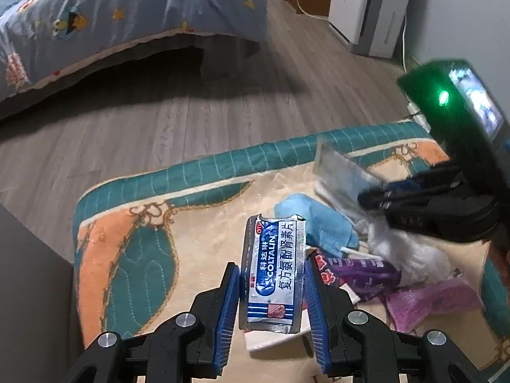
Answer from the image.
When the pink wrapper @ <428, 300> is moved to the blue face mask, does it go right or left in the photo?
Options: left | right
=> left
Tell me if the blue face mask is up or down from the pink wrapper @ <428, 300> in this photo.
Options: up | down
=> up
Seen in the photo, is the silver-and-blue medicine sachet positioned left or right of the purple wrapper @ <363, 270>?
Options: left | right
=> left
